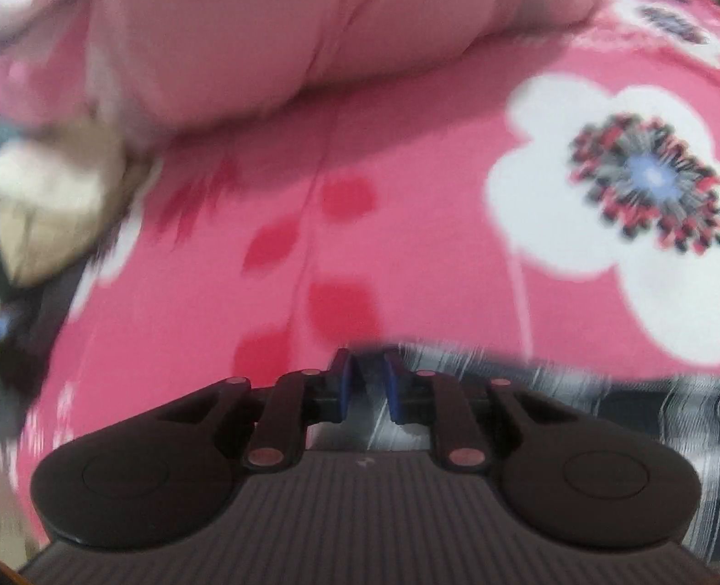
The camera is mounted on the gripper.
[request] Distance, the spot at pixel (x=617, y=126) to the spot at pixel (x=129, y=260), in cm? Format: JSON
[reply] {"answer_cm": 52.6}
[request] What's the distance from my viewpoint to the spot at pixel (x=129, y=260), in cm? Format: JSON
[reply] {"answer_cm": 34.9}
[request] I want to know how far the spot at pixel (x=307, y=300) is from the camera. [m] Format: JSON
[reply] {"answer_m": 0.232}
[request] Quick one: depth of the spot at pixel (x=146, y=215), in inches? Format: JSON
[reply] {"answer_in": 14.8}
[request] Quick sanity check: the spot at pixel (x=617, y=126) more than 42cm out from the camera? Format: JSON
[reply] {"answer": false}
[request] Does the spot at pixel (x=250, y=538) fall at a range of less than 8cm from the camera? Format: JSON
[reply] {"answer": true}
